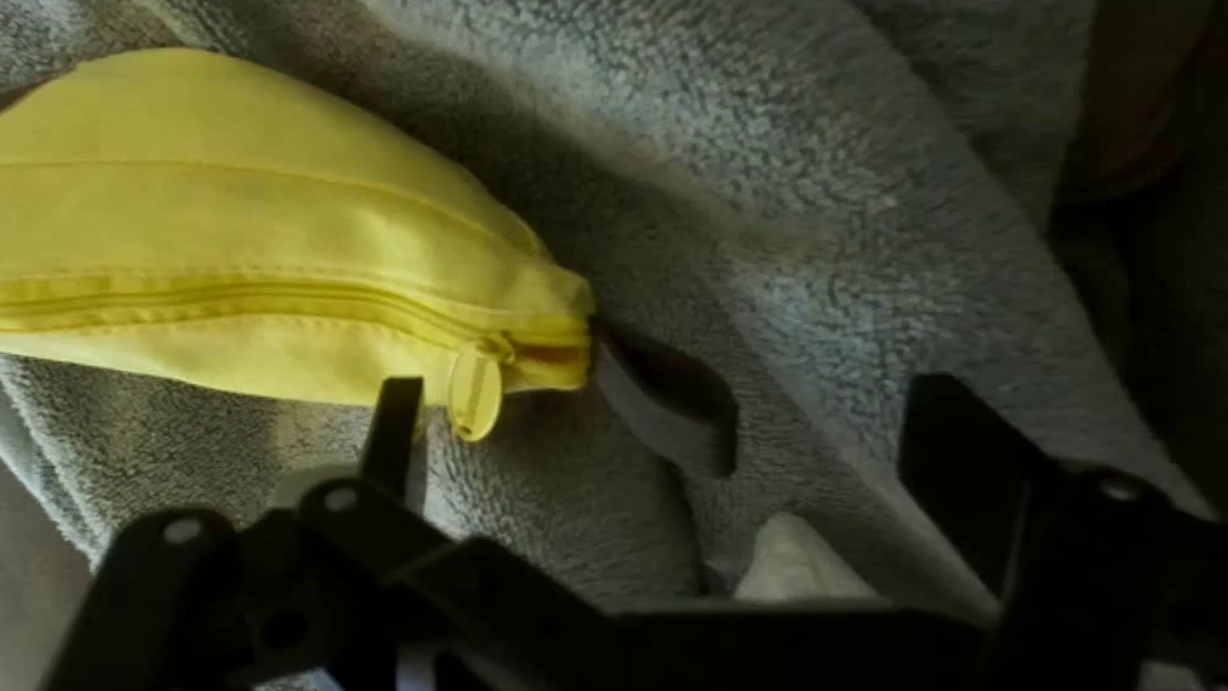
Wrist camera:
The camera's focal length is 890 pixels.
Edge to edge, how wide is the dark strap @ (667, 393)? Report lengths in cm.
It's about 1.7 cm across.
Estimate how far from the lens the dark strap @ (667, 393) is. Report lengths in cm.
15.7 cm, roughly.
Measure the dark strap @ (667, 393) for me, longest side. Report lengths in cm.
3.2 cm or so.
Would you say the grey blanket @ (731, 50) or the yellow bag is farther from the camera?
Farther: the yellow bag
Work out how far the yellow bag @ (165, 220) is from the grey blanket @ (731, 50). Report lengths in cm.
Straight line: 11.9 cm.
